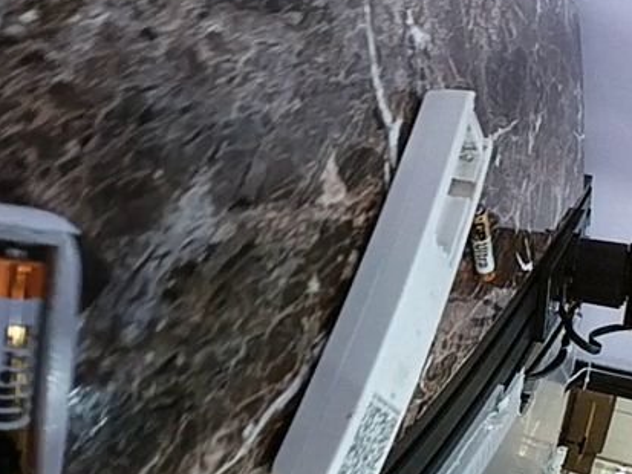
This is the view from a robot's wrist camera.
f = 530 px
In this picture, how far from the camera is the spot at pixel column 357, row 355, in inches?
5.9 inches
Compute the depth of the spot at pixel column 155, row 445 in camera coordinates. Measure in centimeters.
11.1 centimeters
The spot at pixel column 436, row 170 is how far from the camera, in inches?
6.7 inches
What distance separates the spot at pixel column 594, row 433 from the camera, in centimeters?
495.5 centimeters
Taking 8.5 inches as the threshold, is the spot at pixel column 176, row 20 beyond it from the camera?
no
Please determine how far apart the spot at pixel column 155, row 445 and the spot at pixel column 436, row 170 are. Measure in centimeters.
12.0 centimeters
